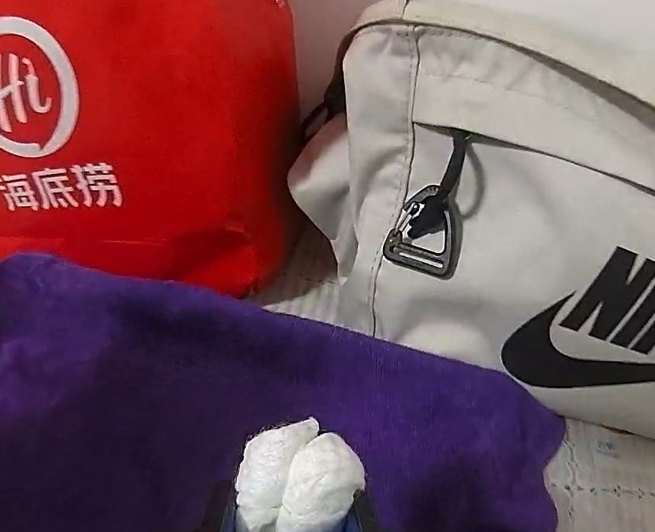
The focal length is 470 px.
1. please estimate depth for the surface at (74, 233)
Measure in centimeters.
About 25.7 cm from the camera.
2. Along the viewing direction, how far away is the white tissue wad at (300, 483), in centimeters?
Roughly 9.4 cm.
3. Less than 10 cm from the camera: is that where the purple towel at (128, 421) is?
no
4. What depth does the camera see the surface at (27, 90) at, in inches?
Roughly 7.7 in.
